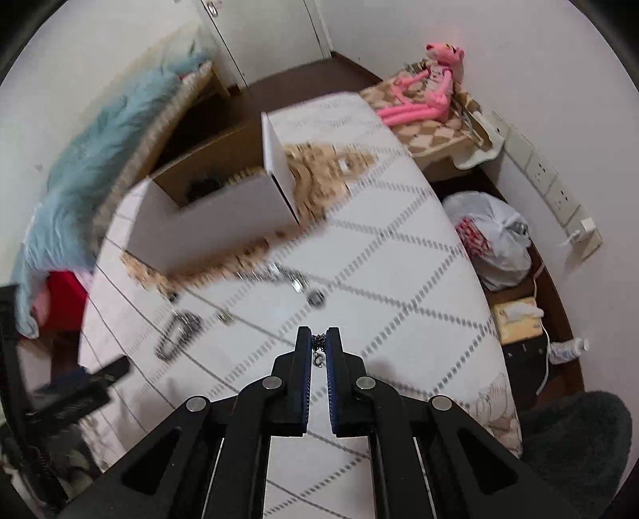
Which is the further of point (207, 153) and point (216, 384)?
point (207, 153)

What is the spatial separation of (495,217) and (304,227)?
49.3 cm

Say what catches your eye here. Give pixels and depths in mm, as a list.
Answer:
- box (218,212): 195 mm

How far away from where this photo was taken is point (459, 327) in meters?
0.153

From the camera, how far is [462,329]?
0.496 ft

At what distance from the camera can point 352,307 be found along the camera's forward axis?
0.600ft

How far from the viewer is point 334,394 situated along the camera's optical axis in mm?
76

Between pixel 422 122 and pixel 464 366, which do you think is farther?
pixel 422 122

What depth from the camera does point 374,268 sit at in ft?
0.628

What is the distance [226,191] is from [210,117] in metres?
2.070

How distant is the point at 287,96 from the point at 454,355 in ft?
5.960

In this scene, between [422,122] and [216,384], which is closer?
[216,384]

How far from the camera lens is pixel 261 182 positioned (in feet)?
0.588

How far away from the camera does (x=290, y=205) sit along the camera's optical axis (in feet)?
0.698

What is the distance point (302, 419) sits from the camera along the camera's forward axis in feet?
0.213

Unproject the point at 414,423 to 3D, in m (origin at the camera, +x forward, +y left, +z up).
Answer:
(0.060, -0.029, -0.046)

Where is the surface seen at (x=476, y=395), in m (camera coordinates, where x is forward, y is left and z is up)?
(0.127, -0.109, -0.085)

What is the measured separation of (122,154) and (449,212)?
1013mm
